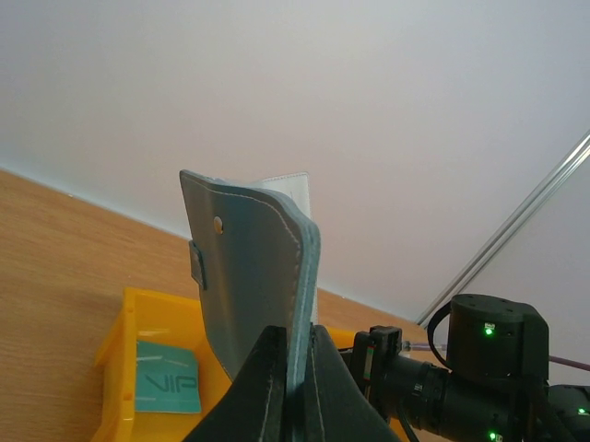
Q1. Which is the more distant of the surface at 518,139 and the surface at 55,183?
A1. The surface at 518,139.

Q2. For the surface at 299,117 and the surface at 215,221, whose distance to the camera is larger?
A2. The surface at 299,117.

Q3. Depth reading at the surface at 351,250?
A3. Approximately 82.9 cm.

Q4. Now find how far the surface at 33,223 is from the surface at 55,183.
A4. Approximately 13.5 cm.

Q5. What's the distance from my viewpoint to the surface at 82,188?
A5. Approximately 59.8 cm.

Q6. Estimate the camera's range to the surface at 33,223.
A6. Approximately 47.0 cm.

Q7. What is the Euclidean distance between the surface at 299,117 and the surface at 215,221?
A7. Approximately 53.2 cm.

